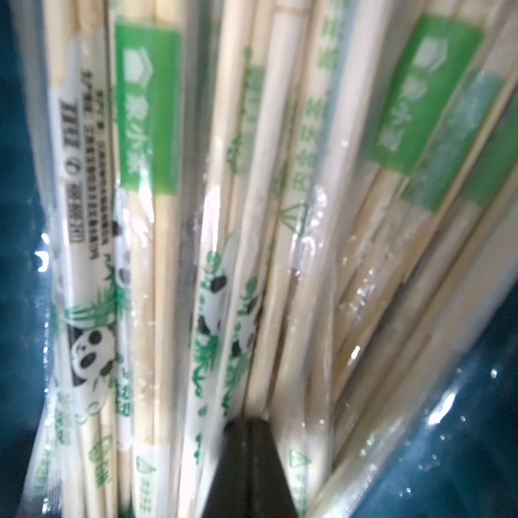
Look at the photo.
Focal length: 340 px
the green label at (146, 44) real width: 1 cm
